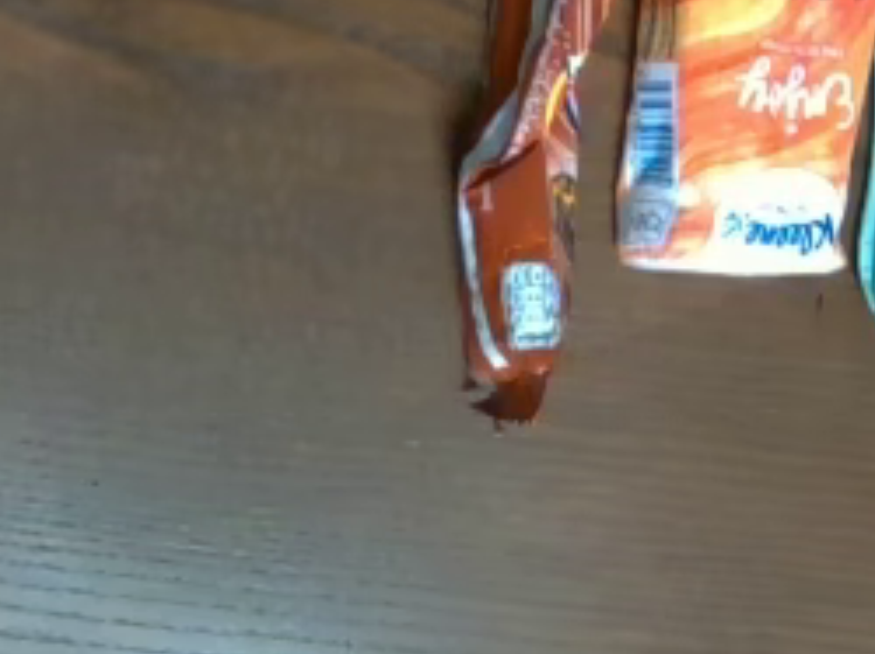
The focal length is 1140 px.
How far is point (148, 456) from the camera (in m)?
0.293
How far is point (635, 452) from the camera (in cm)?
31.1
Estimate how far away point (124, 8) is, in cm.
26.8
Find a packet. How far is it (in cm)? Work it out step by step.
Pixel: (761, 22)
Edges: (632, 99), (862, 125)
Apparent size = √((862 − 632)² + (125 − 99)²) = 231 px
Actual size ≈ 5.4 cm
Depth = focal length × actual size ÷ apparent size = 1140 × 5.4 ÷ 231 = 26.6 cm
